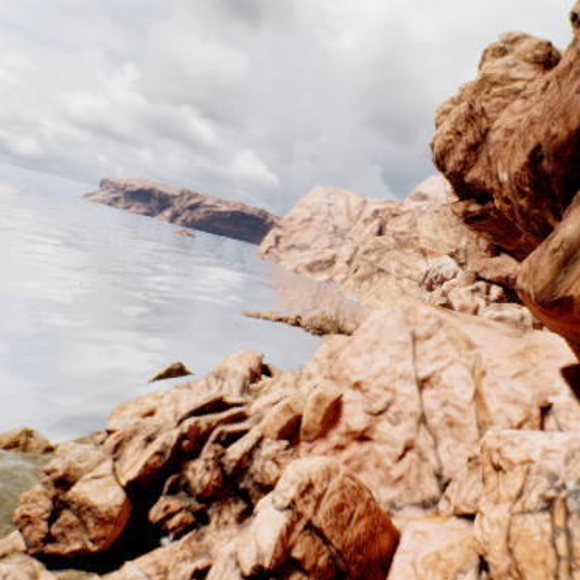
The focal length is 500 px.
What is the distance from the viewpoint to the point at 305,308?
8096 centimetres

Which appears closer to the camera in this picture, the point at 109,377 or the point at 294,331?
the point at 109,377

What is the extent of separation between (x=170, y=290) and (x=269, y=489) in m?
54.0

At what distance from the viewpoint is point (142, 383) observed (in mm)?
36153

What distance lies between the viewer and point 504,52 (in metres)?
53.8

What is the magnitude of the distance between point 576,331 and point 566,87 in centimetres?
732

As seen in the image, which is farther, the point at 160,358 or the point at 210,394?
the point at 160,358

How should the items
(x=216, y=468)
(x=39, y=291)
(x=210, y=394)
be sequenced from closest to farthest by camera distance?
(x=216, y=468), (x=210, y=394), (x=39, y=291)

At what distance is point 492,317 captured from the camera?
7584cm

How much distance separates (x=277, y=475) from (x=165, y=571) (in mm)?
4712

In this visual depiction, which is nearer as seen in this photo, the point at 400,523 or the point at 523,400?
the point at 523,400

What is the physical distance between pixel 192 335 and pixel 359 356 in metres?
32.9

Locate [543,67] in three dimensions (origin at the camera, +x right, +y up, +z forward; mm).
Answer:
(28871, 25404, 51094)

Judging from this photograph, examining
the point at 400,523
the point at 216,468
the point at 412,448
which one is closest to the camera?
the point at 400,523

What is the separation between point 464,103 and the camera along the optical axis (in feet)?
163

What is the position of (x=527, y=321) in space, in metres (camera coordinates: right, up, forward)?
(37.06, -4.80, 72.74)

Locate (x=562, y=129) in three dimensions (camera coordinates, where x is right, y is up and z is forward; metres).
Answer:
(7.01, 4.13, 11.58)

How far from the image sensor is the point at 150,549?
18.6m

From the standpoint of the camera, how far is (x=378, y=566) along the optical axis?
1472cm

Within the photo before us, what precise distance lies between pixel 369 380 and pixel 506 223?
1324 inches

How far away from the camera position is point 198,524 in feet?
63.7

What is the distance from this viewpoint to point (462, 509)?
1452cm

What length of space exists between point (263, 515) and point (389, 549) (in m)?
3.95
